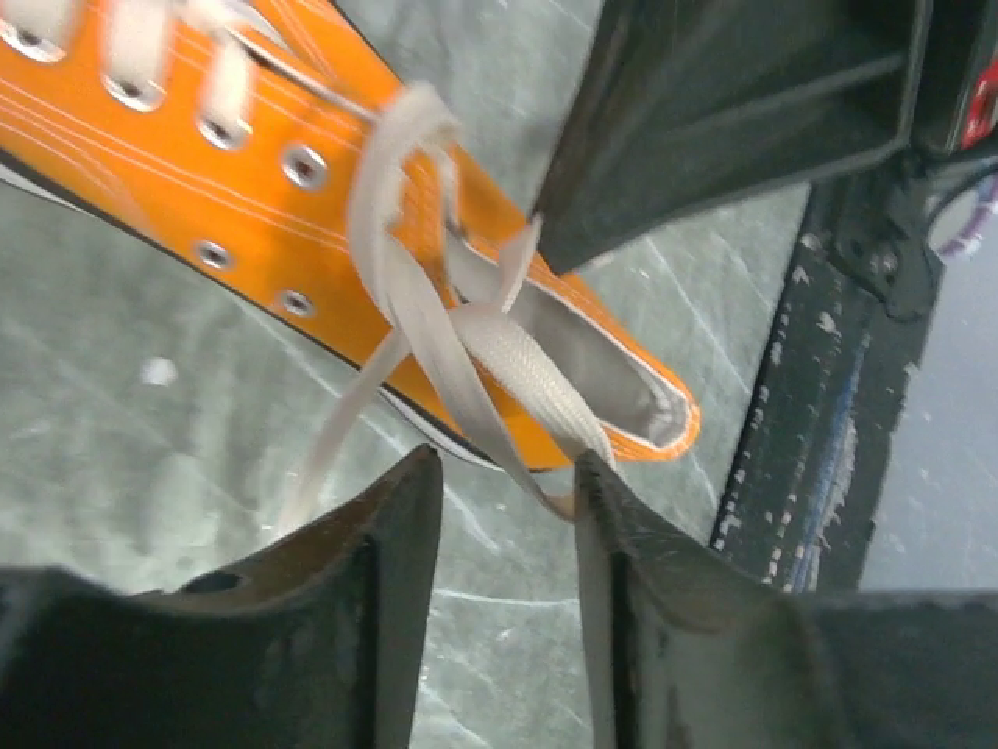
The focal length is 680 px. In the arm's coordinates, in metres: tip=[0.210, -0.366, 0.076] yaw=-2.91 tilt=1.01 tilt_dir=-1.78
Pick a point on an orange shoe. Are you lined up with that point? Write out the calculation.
Orange shoe: pixel (208, 117)
Spot straight below the gripper: (384, 430)
Gap right in the picture ≈ -0.058 m
Gap up in the picture ≈ 0.069 m
Picture right, in the arm's axes = (cos(yaw), sin(yaw)) = (cos(-2.91), sin(-2.91)) = (-0.973, -0.230)
Picture up, in the arm's axes = (-sin(yaw), cos(yaw)) = (0.230, -0.973)
Move = gap right × picture right + gap up × picture up = -0.058 × (-0.973, -0.230) + 0.069 × (0.230, -0.973) = (0.072, -0.054) m
Target = tip + move = (0.210, -0.366) + (0.072, -0.054) = (0.282, -0.420) m
Length of the move = √(0.072² + (-0.054)²) = 0.090 m
Lined up (within 0.02 m)? 0.090 ≥ 0.02, so no
